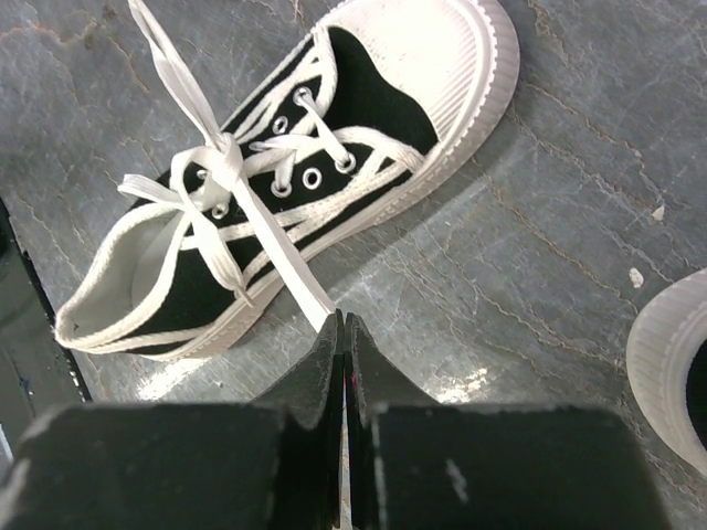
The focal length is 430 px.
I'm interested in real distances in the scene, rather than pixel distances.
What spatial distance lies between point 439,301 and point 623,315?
0.08 meters

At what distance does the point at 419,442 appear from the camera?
0.03 metres

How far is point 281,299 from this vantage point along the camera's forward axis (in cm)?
25.0

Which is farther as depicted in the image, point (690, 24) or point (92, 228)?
point (92, 228)

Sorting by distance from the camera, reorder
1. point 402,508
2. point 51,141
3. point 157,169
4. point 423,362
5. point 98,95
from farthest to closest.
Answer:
point 51,141 > point 98,95 > point 157,169 > point 423,362 > point 402,508

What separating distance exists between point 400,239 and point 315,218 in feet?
0.18

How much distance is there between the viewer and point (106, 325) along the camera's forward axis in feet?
0.71

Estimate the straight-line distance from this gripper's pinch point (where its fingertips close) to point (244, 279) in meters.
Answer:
0.06

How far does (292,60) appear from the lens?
0.20 meters

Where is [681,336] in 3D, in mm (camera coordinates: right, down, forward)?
(104, 22, 135)

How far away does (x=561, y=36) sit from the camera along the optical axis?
0.18 meters

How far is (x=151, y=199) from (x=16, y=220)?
10.14 inches

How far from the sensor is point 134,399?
0.31 m

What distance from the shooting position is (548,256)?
0.19 metres

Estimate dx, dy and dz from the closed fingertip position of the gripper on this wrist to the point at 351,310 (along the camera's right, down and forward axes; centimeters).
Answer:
(0.2, 0.3, 8.3)

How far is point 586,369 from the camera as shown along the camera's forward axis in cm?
18.6

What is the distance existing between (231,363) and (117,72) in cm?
21.6

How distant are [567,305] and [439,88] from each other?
4.21 inches

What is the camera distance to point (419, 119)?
16.7cm

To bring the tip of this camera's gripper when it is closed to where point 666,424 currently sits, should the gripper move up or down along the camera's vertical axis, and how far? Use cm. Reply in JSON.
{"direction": "down", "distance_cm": 3.1}

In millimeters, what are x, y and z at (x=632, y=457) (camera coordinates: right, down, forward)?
(21, 14, 31)

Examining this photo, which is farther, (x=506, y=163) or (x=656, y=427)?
(x=506, y=163)

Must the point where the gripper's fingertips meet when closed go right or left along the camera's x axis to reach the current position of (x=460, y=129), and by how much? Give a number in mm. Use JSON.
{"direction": "right", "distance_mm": 44}

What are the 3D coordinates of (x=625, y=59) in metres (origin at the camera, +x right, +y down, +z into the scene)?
(0.111, -0.084, 0.173)

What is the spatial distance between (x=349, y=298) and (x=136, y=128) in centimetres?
19.3

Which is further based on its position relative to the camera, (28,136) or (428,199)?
(28,136)

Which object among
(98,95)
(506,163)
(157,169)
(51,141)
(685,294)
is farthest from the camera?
(51,141)
